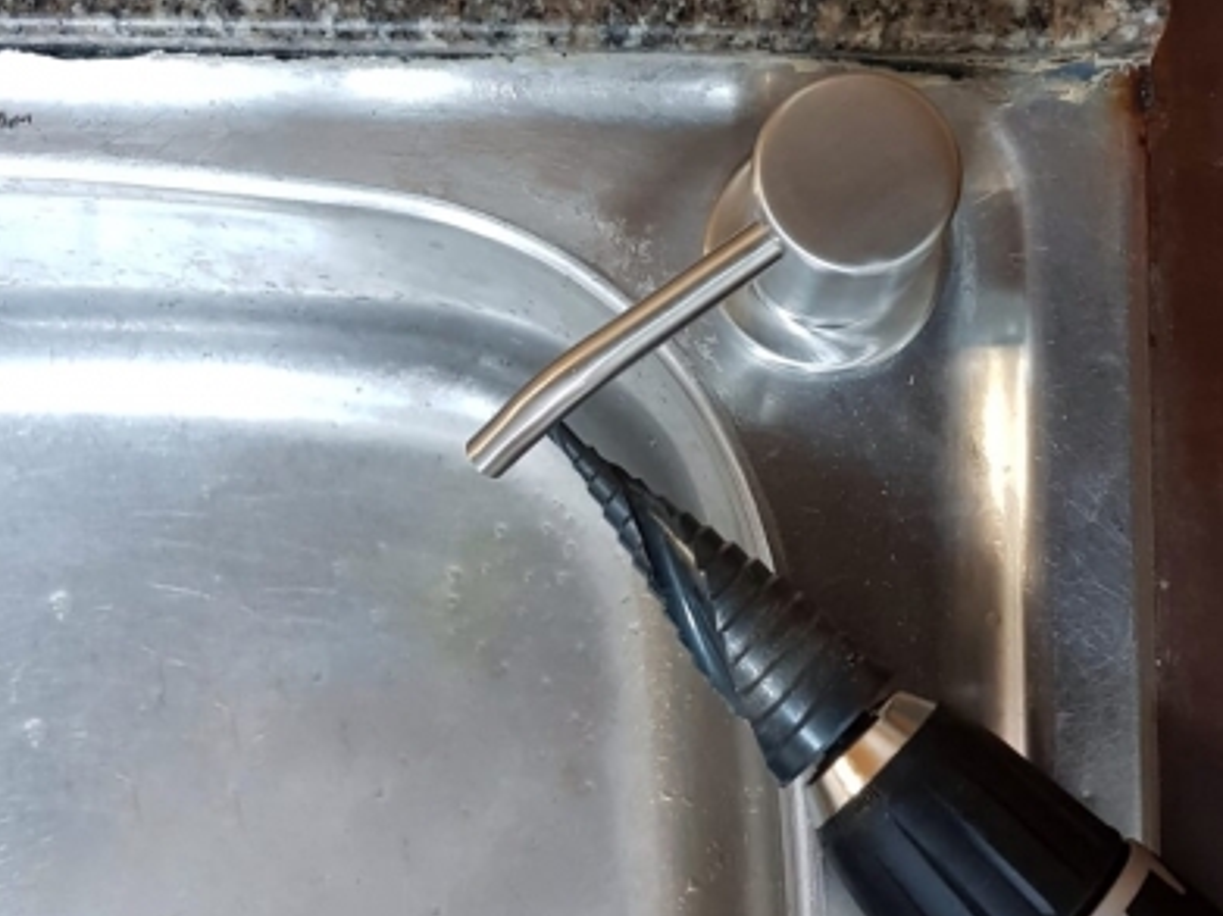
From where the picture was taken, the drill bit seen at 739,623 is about 0.404 m away.
